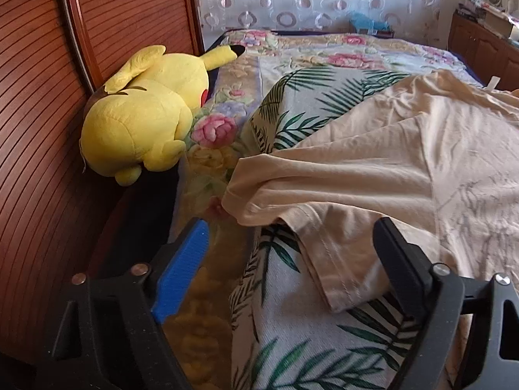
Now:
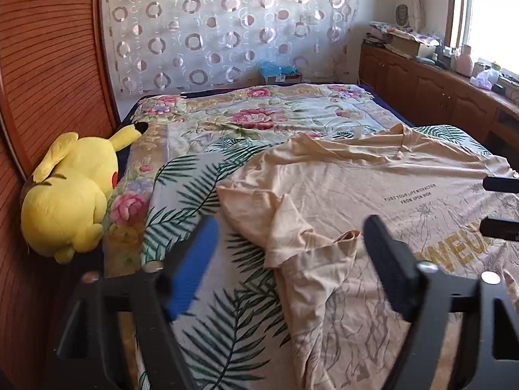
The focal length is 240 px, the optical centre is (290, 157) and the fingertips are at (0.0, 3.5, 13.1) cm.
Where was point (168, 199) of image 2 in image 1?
[305, 104]
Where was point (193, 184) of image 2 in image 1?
[335, 94]
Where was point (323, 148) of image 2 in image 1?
[466, 89]
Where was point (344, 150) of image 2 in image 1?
[483, 97]
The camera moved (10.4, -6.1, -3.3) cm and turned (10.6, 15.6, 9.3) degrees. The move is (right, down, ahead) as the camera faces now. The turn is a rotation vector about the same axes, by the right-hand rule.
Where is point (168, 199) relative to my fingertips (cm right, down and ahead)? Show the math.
Same point in image 1: (305, 104)
Lens distortion: too large to triangulate
Estimated depth ≈ 28.4 cm
Right of the camera ≈ -16.1 cm
Down from the camera ≈ 5.5 cm
From the fingertips = (right, down, depth) − fingertips = (-16.1, 5.5, 28.4) − (0.0, 3.5, 13.1) = (-16.1, 2.0, 15.3) cm
Between the fingers? no
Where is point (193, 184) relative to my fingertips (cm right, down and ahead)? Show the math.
Same point in image 1: (335, 94)
Lens distortion: too large to triangulate
Estimated depth ≈ 31.2 cm
Right of the camera ≈ -13.4 cm
Down from the camera ≈ 3.7 cm
From the fingertips = (right, down, depth) − fingertips = (-13.4, 3.7, 31.2) − (0.0, 3.5, 13.1) = (-13.4, 0.2, 18.1) cm
Between the fingers? no
